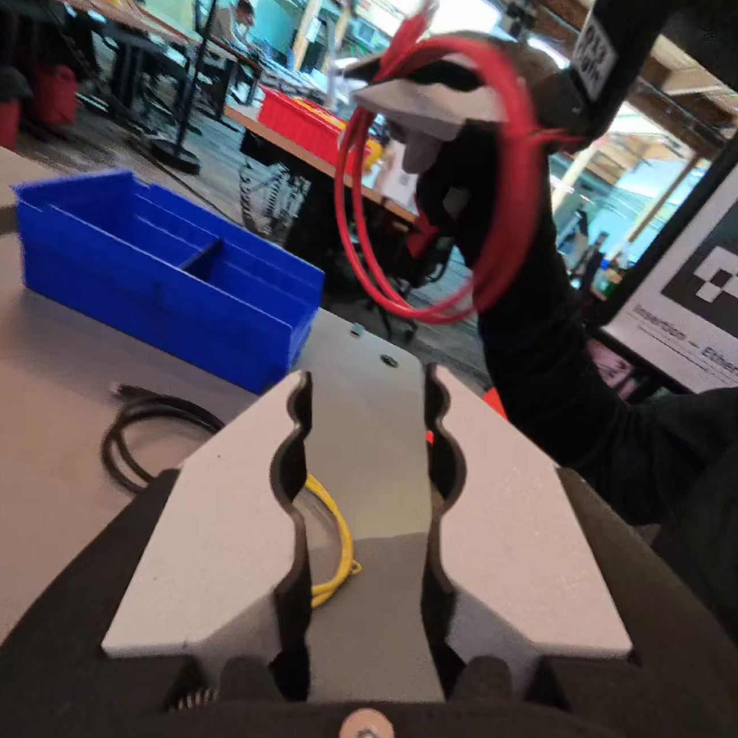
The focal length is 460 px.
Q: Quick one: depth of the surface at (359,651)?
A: It's 12.8 in away.
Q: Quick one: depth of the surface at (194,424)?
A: It's 17.5 in away.
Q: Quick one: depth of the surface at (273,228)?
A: It's 132.0 in away.
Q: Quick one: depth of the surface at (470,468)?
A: It's 3.6 in away.
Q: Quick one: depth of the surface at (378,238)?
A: It's 98.3 in away.
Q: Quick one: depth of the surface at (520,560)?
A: It's 2.8 in away.
